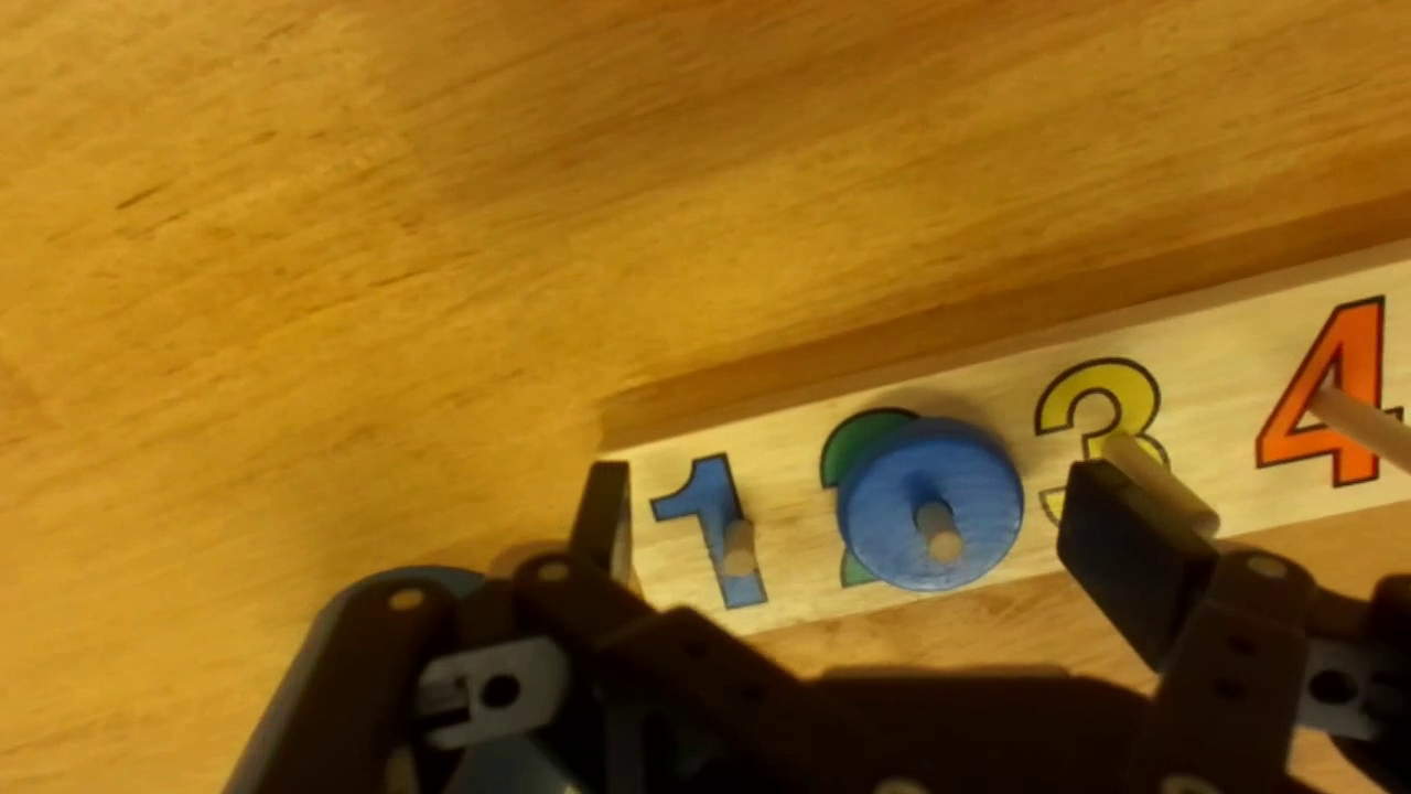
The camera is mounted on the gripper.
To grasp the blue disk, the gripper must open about 3.8 cm.
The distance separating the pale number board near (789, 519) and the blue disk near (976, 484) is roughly 4.1 cm.
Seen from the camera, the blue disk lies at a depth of 16.4 cm.
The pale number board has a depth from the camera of 18.0 cm.
